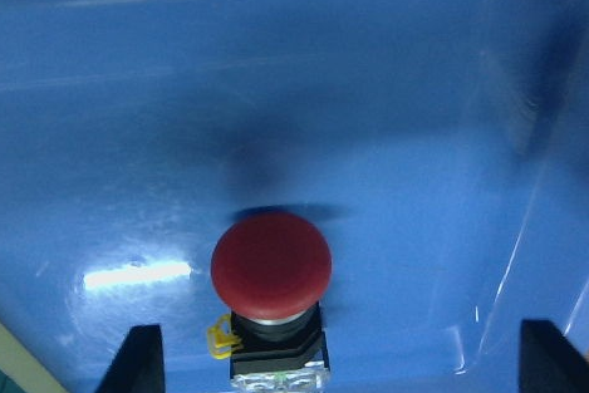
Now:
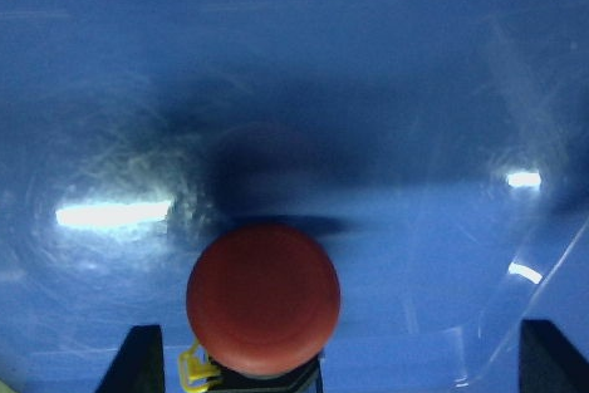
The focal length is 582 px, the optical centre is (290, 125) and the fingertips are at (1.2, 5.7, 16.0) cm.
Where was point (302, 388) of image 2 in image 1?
[309, 352]
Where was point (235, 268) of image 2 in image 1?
[246, 242]
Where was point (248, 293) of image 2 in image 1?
[257, 261]
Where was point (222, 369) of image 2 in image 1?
[242, 334]
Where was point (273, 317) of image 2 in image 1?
[277, 276]
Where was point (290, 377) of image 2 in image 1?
[298, 339]
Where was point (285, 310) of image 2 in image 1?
[286, 271]
